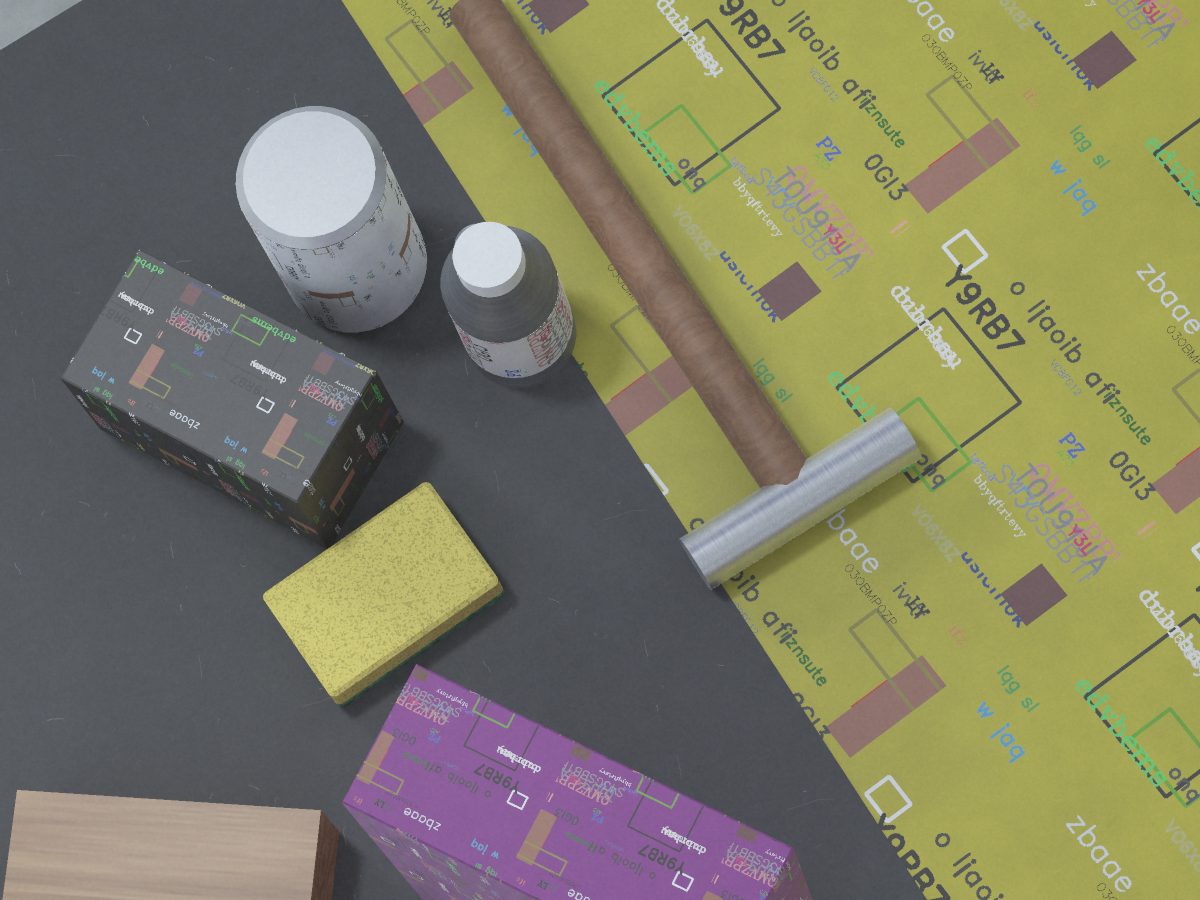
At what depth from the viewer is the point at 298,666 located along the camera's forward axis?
1.850 meters

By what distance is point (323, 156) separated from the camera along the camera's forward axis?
178.7 cm

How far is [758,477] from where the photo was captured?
183.0 cm

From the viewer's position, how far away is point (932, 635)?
71.69 inches

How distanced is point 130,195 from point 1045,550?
45.6 cm

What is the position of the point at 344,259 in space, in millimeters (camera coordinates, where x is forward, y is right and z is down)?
(1799, -111, -83)

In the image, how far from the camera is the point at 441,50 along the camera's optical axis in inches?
75.95

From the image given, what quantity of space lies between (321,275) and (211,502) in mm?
131

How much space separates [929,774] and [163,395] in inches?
14.68

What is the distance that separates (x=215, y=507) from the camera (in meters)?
1.876

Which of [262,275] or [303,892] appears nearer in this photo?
[303,892]

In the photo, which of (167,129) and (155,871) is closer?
(155,871)

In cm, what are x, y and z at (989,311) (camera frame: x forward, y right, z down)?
(186.1, 17.5, -6.2)

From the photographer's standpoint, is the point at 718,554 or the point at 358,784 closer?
the point at 358,784

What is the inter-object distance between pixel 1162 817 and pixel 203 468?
0.448 metres

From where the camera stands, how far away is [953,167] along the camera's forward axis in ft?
6.178

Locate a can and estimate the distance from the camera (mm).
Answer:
[332, 218], 1778 mm

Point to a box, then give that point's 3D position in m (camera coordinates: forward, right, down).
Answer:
(234, 398), at (1.808, -0.159, -0.022)

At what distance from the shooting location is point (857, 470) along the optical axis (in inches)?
71.65
